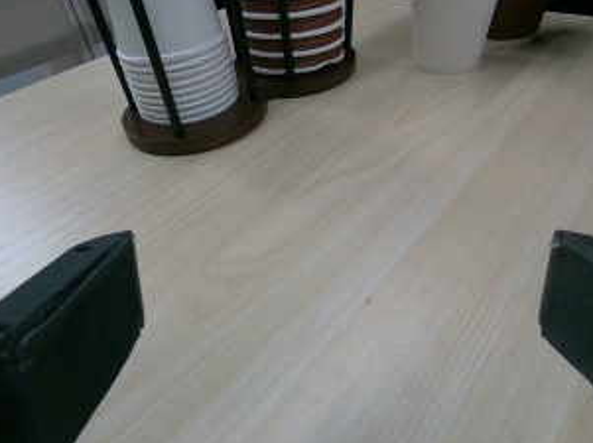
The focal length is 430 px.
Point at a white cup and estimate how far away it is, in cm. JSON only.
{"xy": [454, 2], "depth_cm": 30.7}
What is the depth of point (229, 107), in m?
0.304
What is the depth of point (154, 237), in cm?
22.6
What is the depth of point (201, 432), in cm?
14.7
